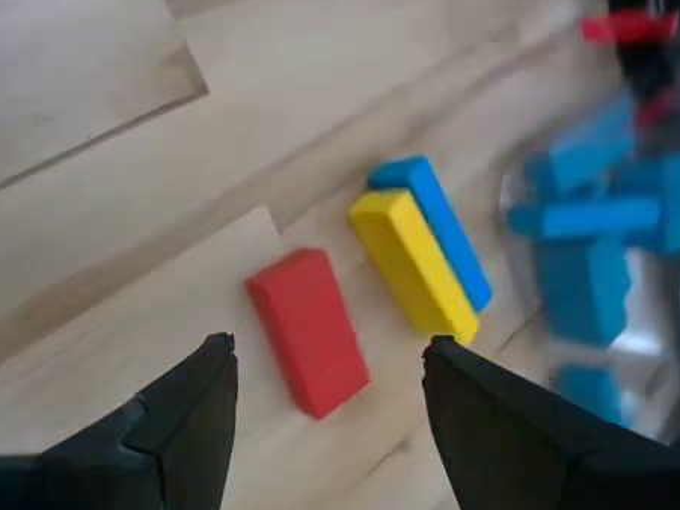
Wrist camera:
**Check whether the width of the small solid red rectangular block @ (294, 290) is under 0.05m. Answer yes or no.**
Yes

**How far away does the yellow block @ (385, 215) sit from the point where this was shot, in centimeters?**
19.1

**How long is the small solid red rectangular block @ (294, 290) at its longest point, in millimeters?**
62

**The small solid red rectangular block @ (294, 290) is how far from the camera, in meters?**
0.181

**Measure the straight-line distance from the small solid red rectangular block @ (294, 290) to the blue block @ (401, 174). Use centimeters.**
6.5

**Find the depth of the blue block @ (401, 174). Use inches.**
7.7

